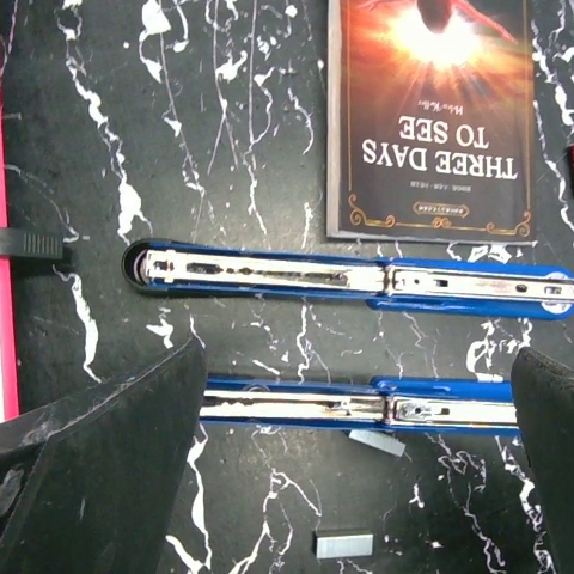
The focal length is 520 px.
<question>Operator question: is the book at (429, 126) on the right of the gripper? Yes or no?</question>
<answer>Yes</answer>
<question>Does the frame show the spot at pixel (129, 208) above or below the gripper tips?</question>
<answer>Above</answer>
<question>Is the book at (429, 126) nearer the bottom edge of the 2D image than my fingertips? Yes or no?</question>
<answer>No</answer>
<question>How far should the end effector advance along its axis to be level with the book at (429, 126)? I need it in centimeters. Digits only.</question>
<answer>20.8</answer>
